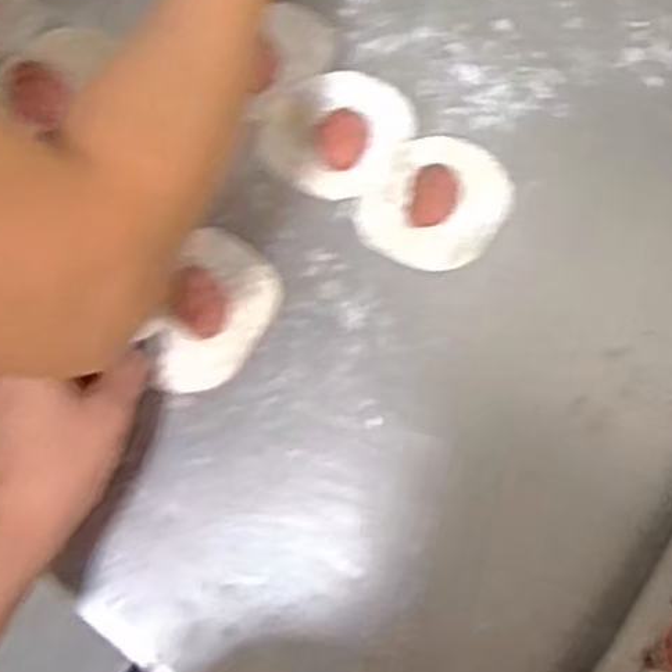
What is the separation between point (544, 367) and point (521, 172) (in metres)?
0.119

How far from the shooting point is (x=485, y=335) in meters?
0.545

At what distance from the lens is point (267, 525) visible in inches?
21.00

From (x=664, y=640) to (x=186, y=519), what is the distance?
248mm

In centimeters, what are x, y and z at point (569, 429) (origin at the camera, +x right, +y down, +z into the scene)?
(13.1, 5.2, 53.1)

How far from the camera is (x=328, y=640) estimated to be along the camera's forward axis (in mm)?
522

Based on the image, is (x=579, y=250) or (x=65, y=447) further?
(x=579, y=250)

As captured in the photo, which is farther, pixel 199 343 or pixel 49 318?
pixel 199 343

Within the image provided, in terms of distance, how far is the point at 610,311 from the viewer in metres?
0.547

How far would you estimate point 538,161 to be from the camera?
0.563 m

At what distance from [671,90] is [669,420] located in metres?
0.213

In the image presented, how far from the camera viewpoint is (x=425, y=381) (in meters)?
0.543

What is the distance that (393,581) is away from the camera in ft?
1.732

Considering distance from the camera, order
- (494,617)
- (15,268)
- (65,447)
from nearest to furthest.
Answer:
(15,268), (65,447), (494,617)

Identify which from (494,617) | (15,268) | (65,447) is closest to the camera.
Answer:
(15,268)

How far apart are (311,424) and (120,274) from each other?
18.5 cm

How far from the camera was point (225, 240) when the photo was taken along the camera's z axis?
56.3 cm

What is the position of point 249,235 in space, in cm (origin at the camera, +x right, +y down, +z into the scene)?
(-4.9, -6.0, 56.4)

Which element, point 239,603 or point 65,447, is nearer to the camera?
point 65,447

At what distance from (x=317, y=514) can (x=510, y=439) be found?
4.34 inches

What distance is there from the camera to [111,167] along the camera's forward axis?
370 millimetres

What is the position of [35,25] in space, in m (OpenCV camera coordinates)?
(-0.187, -0.195, 0.603)

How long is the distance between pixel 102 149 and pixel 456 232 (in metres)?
0.246
